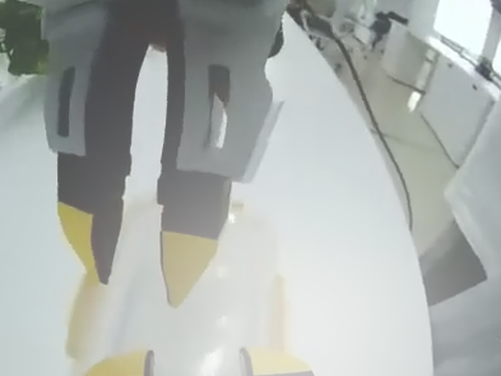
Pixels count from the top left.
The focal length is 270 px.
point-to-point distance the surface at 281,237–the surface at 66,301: 20.8 cm
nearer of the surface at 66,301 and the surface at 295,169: The surface at 66,301
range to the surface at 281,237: 25.7 cm
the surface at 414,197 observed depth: 165.9 cm
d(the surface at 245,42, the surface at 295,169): 26.4 cm
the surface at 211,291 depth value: 21.0 cm
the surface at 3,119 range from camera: 36.2 cm
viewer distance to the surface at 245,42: 7.0 cm
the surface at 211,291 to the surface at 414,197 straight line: 187.7 cm
